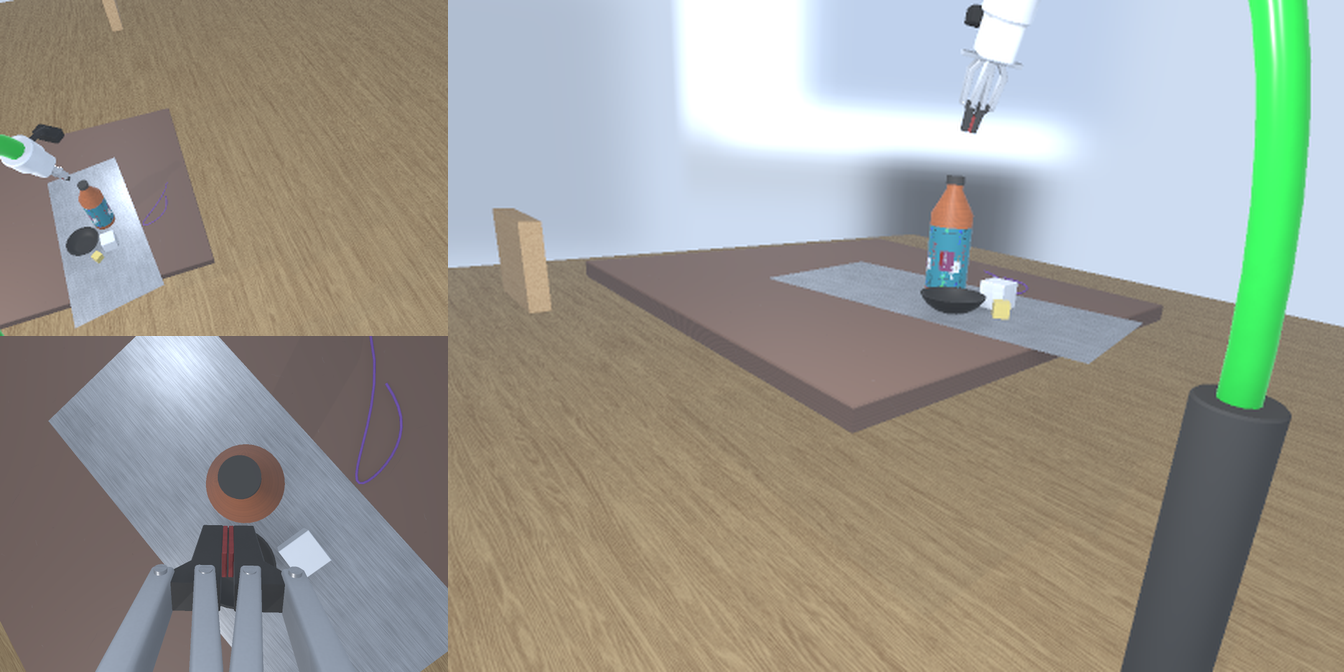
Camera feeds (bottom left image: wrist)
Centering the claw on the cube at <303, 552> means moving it 8.7 cm to the right and 11.7 cm down.
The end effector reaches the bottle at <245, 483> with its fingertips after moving 1.1 cm to the right, 0.2 cm up and 7.4 cm forward.
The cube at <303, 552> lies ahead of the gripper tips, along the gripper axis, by 18.3 cm.
